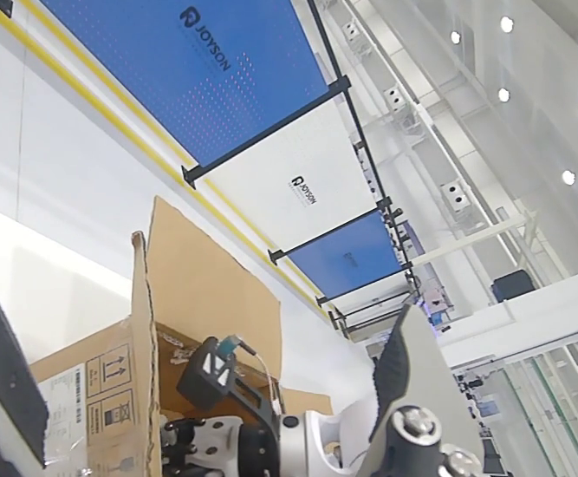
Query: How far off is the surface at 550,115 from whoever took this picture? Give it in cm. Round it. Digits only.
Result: 823
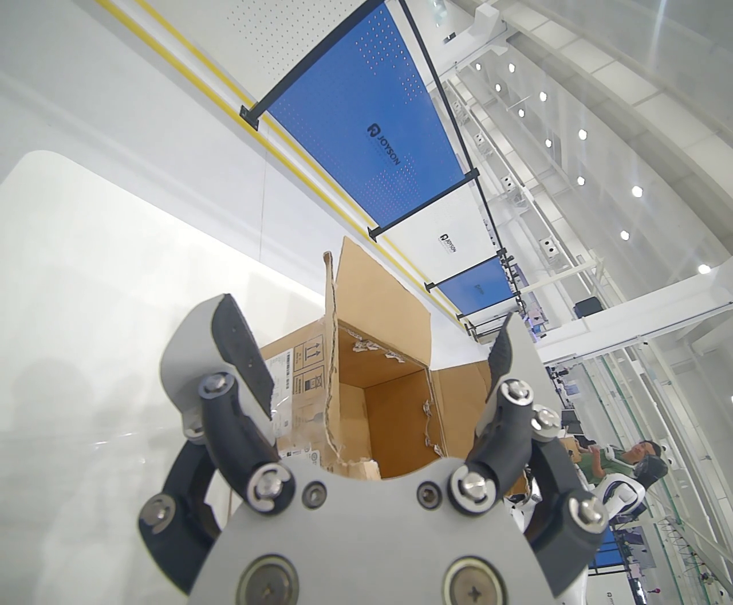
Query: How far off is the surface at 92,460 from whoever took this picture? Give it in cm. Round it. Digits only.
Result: 22
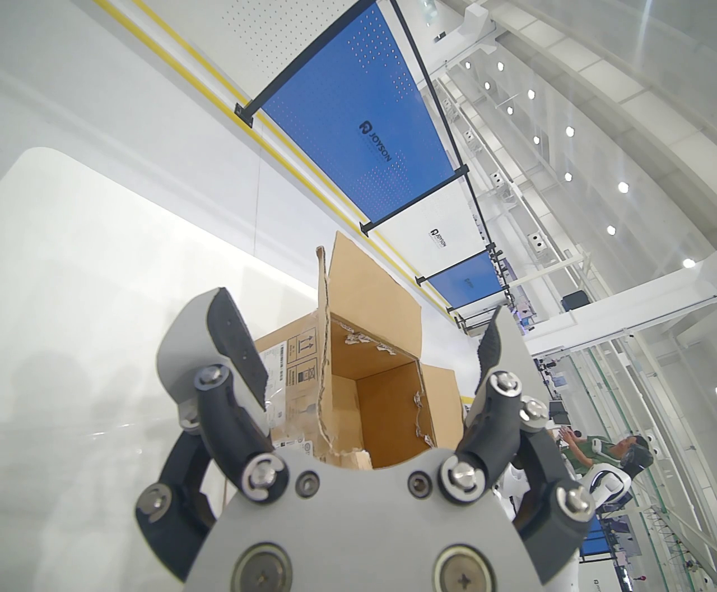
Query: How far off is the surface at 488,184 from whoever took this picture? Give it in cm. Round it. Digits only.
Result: 776
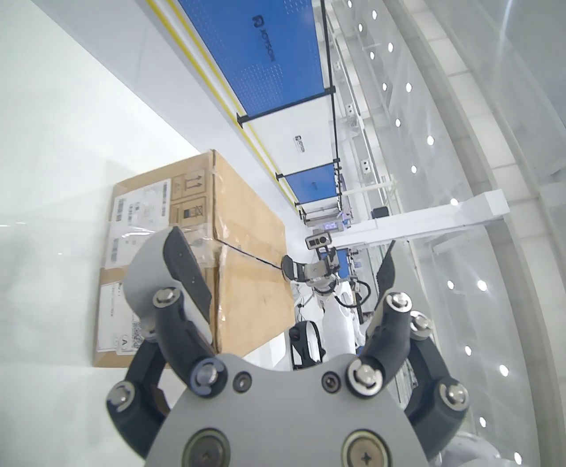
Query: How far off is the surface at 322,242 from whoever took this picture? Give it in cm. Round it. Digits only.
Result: 56
